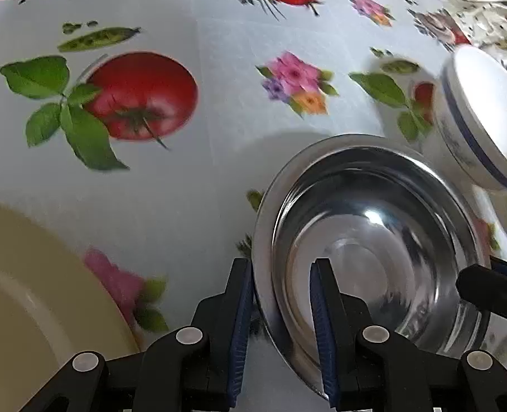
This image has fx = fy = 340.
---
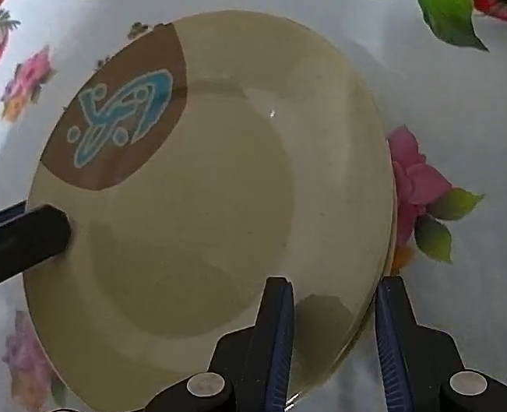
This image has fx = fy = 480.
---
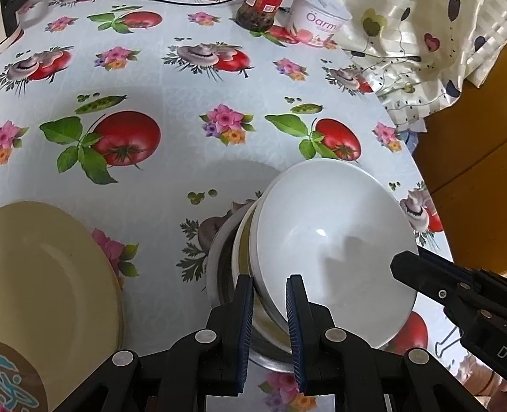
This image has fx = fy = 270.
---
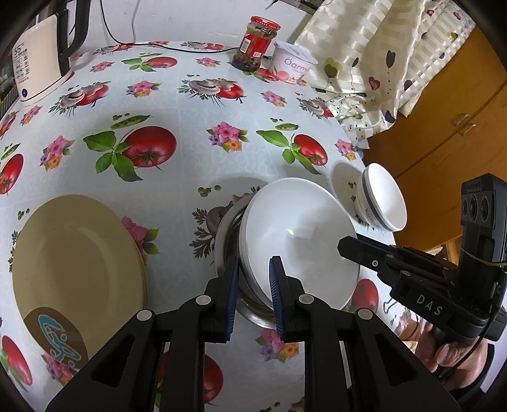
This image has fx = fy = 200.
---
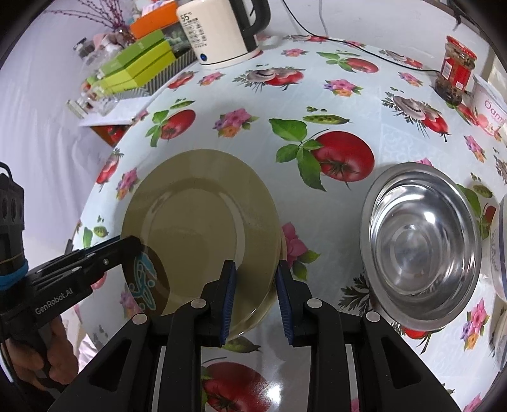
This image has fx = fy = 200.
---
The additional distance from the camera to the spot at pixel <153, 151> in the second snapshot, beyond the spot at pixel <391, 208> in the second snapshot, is 5.8 cm.
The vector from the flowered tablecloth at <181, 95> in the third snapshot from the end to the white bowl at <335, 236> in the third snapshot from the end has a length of 21.8 cm.
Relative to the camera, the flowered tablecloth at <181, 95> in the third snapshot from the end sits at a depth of 27.3 cm.
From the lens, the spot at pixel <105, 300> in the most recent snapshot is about 18.8 cm away.
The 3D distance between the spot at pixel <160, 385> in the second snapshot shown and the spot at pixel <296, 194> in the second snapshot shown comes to 7.7 cm.
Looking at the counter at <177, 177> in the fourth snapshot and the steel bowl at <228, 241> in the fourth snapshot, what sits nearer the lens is the steel bowl.
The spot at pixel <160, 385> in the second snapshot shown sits 14.8 cm from the camera.
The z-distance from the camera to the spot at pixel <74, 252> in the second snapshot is 18.4 cm.
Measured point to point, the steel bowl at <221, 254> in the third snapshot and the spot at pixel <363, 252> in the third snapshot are 9.6 cm apart.
